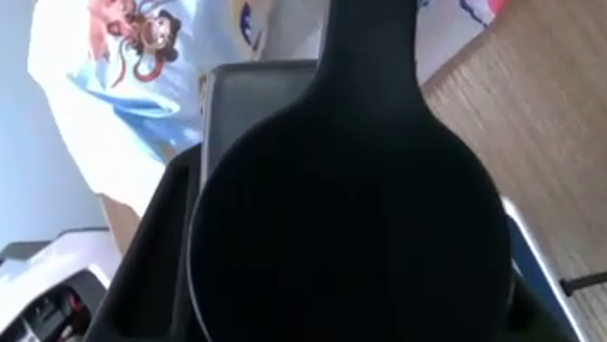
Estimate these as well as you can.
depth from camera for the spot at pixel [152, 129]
0.245 m
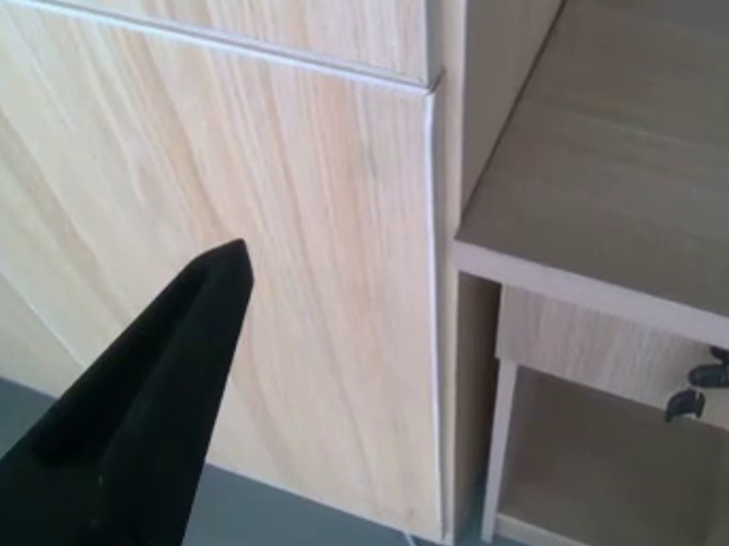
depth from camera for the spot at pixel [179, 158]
0.453 m
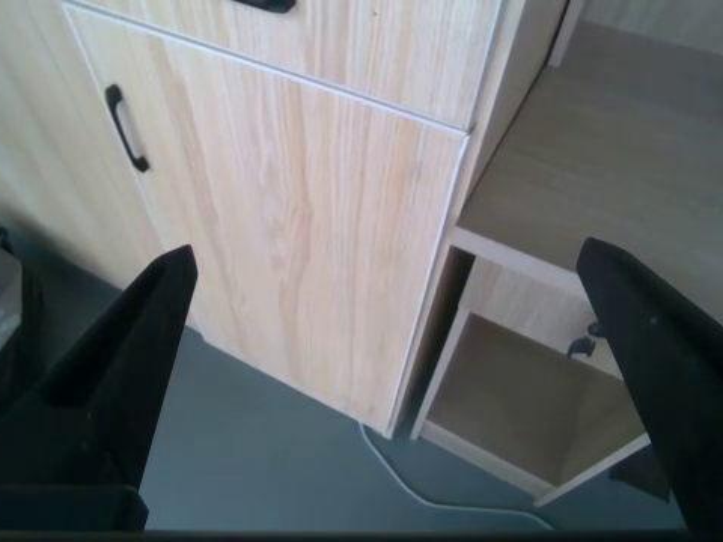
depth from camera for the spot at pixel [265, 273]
0.714 m
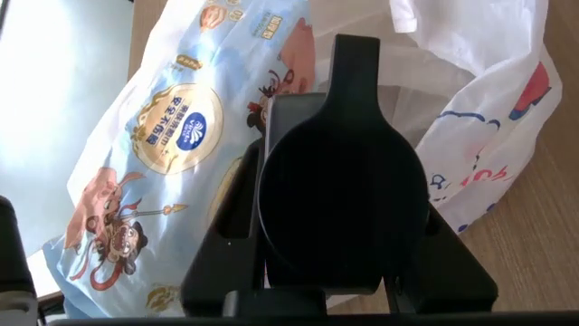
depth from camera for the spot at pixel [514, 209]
0.217 m
